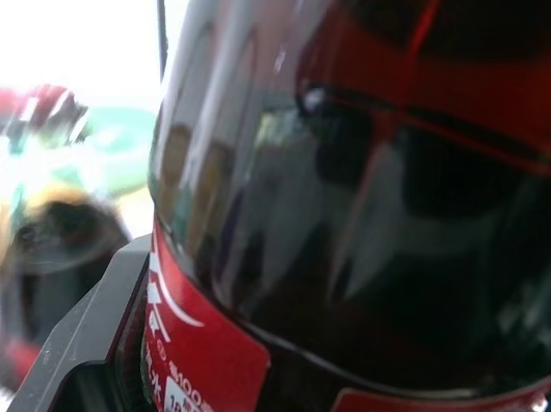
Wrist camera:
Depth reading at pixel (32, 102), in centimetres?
10.6 centimeters
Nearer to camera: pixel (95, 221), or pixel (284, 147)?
pixel (284, 147)
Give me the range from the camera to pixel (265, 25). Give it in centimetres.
4.6 centimeters
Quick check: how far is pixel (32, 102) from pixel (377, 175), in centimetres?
10.0 centimeters
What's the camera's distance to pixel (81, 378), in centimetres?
5.7 centimeters
